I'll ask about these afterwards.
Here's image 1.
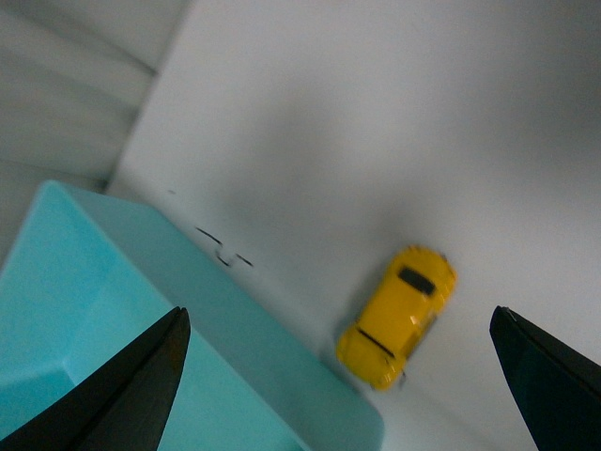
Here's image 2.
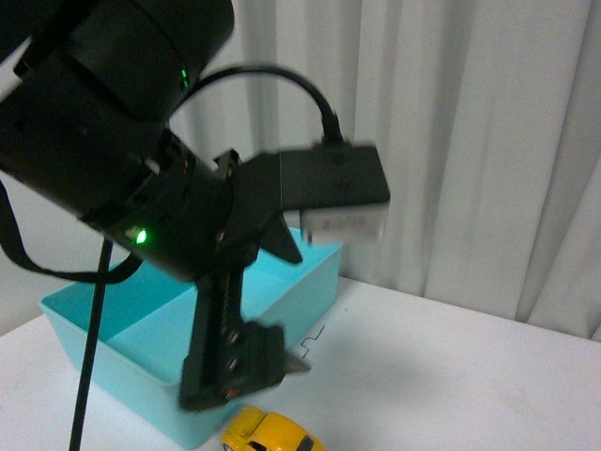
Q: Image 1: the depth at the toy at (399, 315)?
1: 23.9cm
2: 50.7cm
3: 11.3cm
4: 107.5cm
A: 1: 23.9cm
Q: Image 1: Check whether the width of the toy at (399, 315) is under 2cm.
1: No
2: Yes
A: 1: No
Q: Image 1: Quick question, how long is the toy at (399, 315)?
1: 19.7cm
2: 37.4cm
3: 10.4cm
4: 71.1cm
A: 3: 10.4cm
